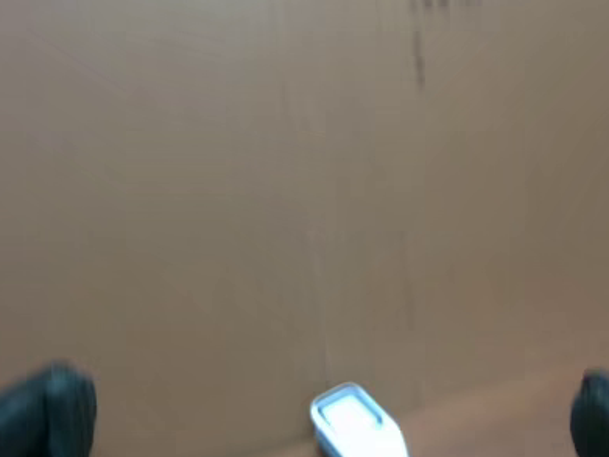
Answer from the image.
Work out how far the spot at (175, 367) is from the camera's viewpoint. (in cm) It's roughly 72.0 centimeters from the lens.
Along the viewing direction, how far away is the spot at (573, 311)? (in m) The camera is 0.860 meters from the spot at (573, 311).
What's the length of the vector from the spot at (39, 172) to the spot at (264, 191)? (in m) About 0.273 meters apart.
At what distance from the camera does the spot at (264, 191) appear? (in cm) Roughly 68.7 centimeters.
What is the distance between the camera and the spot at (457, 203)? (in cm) That's 75.8 centimeters.
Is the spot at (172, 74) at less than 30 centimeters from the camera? no
